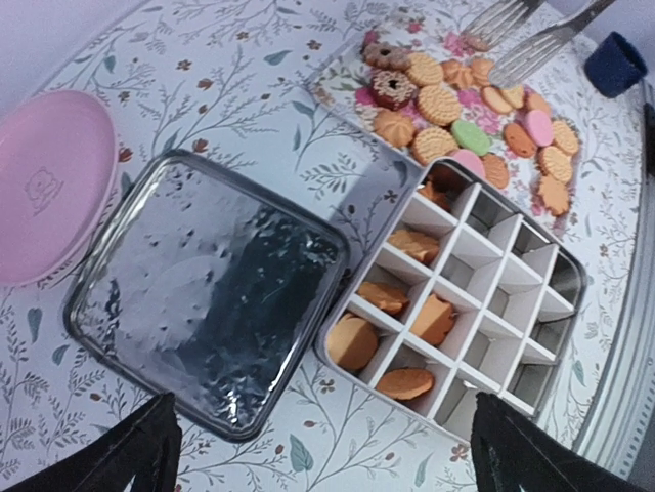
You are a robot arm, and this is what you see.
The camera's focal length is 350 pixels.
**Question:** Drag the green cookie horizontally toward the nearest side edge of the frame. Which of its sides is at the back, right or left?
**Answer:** left

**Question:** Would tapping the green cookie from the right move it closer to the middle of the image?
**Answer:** yes

